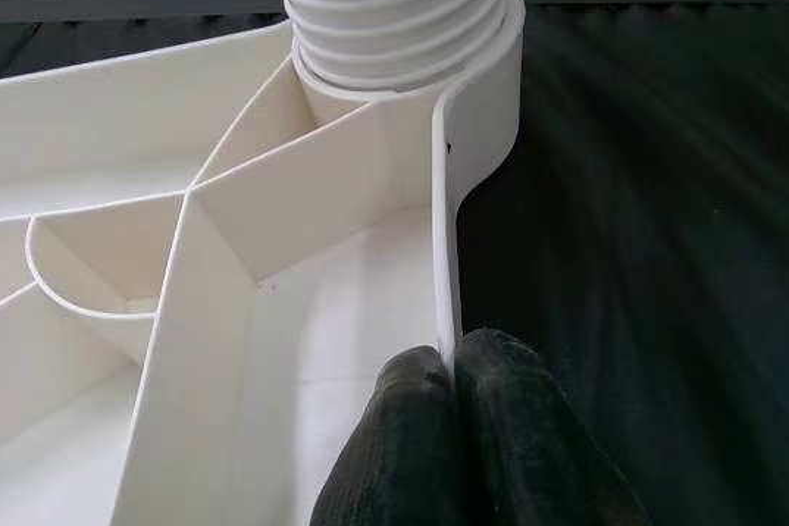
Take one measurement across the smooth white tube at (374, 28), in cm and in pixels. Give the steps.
Physical size ~ 5.1 cm
Edge pixels: (294, 28), (498, 28)
Apparent size = 498 - 294 = 204 px
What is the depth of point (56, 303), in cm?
15.5
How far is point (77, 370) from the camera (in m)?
0.171
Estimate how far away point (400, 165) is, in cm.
16.1
